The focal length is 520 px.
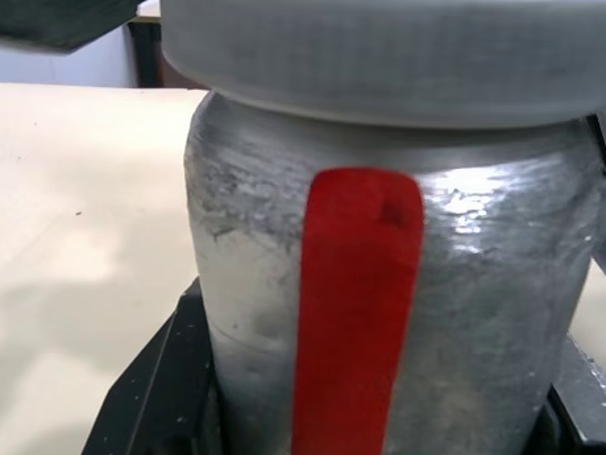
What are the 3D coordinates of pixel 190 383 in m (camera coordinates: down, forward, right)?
(0.019, 0.062, -0.014)

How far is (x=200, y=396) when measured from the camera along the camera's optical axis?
2.39 inches

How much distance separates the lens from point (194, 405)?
5.9cm

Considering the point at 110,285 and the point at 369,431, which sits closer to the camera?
the point at 369,431

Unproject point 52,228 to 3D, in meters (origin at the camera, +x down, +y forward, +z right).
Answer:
(0.001, 0.391, -0.190)

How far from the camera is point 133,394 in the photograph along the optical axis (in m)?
0.061

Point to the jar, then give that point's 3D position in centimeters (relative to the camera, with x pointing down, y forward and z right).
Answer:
[394, 327], at (1.0, 5.3, 0.9)

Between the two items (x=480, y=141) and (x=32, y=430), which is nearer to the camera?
(x=480, y=141)

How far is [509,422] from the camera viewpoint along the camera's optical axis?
0.058 metres

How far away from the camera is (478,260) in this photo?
0.053m

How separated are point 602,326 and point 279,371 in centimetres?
31.4

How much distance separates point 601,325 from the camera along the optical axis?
30.8 cm

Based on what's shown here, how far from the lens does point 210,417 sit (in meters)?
0.061

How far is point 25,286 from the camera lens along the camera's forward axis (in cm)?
32.9

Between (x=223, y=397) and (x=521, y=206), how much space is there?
0.137 ft

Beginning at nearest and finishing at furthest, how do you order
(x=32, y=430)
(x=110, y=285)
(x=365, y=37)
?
(x=365, y=37)
(x=32, y=430)
(x=110, y=285)

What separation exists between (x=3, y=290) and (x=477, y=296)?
0.343 metres

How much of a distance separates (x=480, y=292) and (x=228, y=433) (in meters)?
0.036
